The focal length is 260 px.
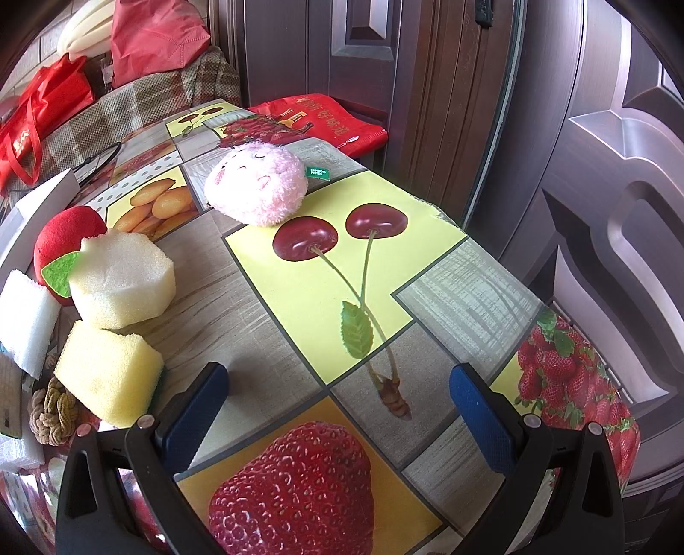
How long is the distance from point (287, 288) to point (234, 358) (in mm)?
46

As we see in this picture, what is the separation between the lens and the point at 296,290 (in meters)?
0.138

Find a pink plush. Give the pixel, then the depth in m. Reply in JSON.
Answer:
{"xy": [256, 187], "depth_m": 0.137}

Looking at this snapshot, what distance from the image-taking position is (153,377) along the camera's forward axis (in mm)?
96

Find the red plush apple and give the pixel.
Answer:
(63, 240)

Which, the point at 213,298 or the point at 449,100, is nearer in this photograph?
the point at 213,298

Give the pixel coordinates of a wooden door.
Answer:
[555, 127]

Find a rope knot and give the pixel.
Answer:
(52,411)

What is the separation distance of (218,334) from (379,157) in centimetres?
53.8

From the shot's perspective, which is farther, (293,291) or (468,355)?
(293,291)

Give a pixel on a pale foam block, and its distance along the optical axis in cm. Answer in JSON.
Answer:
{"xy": [122, 281], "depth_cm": 9.7}

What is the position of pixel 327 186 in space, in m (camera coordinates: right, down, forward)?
(-0.009, -0.078, 0.191)

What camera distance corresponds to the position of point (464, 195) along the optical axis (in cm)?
28.1

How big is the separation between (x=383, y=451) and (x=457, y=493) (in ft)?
0.130

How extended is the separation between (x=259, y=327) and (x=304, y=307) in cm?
2.5

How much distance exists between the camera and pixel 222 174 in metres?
0.145

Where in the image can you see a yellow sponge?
(106, 371)

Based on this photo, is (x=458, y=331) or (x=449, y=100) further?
(x=449, y=100)

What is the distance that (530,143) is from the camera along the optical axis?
25.1 cm

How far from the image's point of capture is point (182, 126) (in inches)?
12.47

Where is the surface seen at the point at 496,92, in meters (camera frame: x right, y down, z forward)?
(0.155, -0.194, 0.171)

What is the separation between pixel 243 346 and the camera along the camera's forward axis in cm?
11.7

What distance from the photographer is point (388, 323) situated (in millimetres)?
126
